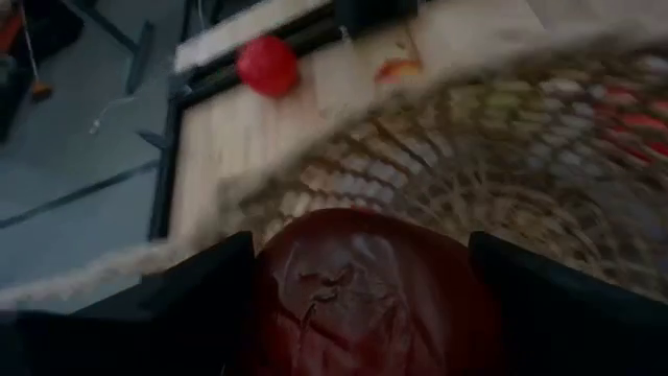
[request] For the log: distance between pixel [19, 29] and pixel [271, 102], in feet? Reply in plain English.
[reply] Roughly 15.8 ft.
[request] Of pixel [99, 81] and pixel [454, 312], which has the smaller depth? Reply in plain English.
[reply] Pixel [454, 312] is closer to the camera.
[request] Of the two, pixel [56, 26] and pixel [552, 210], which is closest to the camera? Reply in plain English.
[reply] The closer one is pixel [552, 210].
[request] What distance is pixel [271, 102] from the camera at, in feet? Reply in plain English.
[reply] Around 1.7 ft.
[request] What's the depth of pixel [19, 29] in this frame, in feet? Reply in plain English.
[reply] The camera is 11.9 ft from pixel [19, 29].
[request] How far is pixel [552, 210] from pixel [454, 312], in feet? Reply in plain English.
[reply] Close to 0.9 ft.
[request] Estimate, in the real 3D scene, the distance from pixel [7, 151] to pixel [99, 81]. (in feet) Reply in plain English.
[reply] Best guess: 3.7 ft.
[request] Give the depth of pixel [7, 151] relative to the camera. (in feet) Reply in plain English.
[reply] The camera is 10.3 ft from pixel [7, 151].
